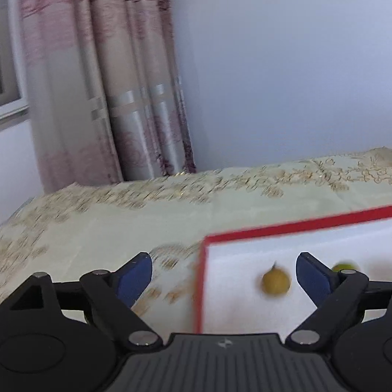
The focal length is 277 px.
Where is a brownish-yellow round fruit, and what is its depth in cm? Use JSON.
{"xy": [276, 281], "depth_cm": 25.8}
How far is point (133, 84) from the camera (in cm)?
78.5
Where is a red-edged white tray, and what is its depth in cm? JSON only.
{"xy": [312, 222], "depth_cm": 32.5}
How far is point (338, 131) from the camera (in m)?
1.031
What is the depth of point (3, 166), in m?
0.664
